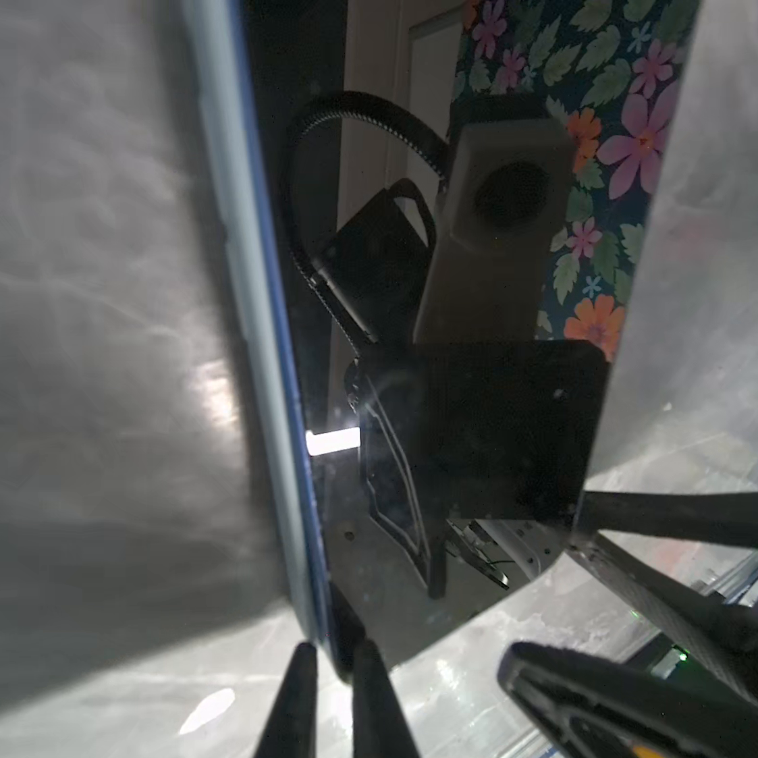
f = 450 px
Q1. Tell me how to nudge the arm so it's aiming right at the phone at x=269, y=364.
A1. left by 0.4 inches and up by 2.5 inches

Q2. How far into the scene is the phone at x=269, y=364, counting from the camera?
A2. 2.7 inches

